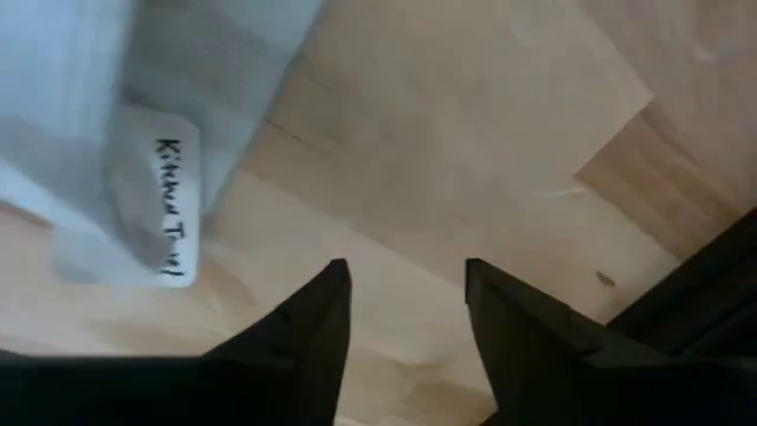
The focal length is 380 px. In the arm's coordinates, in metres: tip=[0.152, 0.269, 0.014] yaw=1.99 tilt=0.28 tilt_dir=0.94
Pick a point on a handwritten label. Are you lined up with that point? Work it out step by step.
Handwritten label: at (169, 213)
Where the gripper would land: (399, 238)
Error right in the picture ≈ -0.066 m
Error up in the picture ≈ 0.016 m
Picture right, in the arm's axes = (cos(yaw), sin(yaw)) = (cos(1.99), sin(1.99)) = (-0.407, 0.913)
Picture up, in the arm's axes = (-sin(yaw), cos(yaw)) = (-0.913, -0.407)
Move = error right × picture right + error up × picture up = -0.066 × (-0.407, 0.913) + 0.016 × (-0.913, -0.407) = (0.012, -0.067) m
New position = tip + move = (0.152, 0.269) + (0.012, -0.067) = (0.164, 0.202) m
Distance to move = √(0.012² + (-0.067)²) = 0.068 m
Lined up (within 0.02 m)? 0.068 ≥ 0.02, so no
